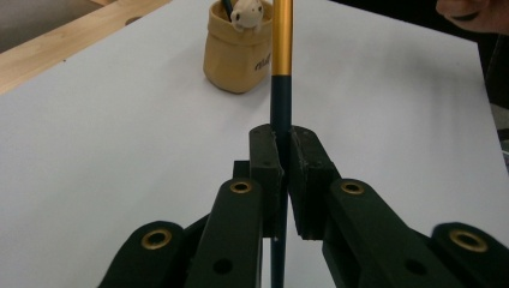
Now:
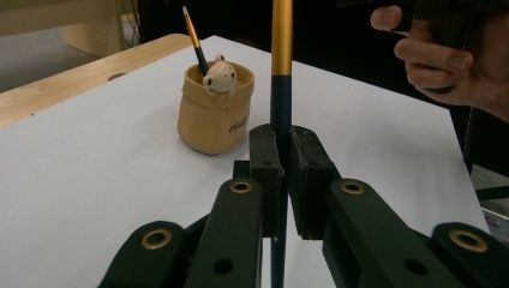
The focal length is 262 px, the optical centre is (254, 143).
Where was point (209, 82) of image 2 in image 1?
[237, 17]
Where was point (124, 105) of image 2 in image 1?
[147, 48]
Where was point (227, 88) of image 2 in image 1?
[254, 23]
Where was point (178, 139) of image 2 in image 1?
[205, 79]
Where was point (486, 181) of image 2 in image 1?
[505, 122]
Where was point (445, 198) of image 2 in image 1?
[464, 130]
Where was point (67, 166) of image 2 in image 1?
[108, 107]
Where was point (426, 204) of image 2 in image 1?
[445, 135]
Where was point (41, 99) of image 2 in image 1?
[66, 45]
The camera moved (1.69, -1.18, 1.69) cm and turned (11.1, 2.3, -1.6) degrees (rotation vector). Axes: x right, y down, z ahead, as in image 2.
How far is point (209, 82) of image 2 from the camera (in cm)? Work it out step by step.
In image 1: (237, 17)
Lens distortion: small
Corrected for the turn = (237, 17) rotated by (-11.1, -2.3, 1.6) degrees = (231, 74)
Shift in x = 231 - 209 = 22 px
Pixels from centre = 231 - 254 = -23 px
Depth = (focal length * move right - pixels from centre * move ahead) / shift = (262 * 1.69 - (-23) * 1.69) / 22 = (442.78 - (-38.87)) / 22 = 481.65 / 22 = 21.9 cm
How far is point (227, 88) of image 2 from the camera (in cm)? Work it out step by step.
In image 1: (254, 23)
Lens distortion: small
Corrected for the turn = (254, 23) rotated by (-11.1, -2.3, 1.6) degrees = (246, 80)
Shift in x = 246 - 227 = 19 px
Pixels from centre = 246 - 254 = -8 px
Depth = (focal length * move right - pixels from centre * move ahead) / shift = (262 * 1.69 - (-8) * 1.69) / 19 = (442.78 - (-13.52)) / 19 = 456.3 / 19 = 24.0 cm
